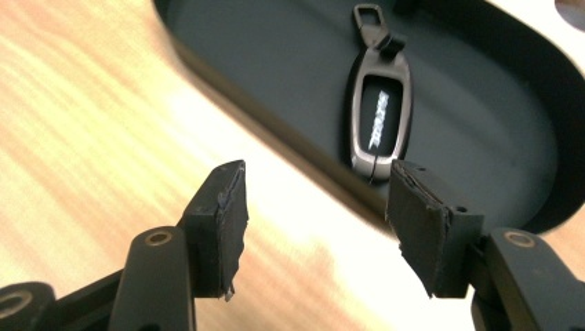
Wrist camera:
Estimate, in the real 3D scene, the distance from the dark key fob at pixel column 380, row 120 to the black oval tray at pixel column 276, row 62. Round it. roughly 8 centimeters
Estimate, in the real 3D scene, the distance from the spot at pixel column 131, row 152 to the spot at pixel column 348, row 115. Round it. roughly 13 centimeters
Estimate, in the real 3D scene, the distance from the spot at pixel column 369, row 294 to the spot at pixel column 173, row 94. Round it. roughly 17 centimeters
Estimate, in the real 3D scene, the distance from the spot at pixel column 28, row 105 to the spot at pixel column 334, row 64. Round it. roughly 20 centimeters
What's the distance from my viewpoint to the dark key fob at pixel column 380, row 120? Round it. Maybe 18 centimeters.
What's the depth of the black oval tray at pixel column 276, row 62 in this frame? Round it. It's about 21 centimeters away.
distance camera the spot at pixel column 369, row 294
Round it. I'd say 16 centimeters.
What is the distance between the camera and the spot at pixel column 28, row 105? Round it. It's 19 centimeters away.
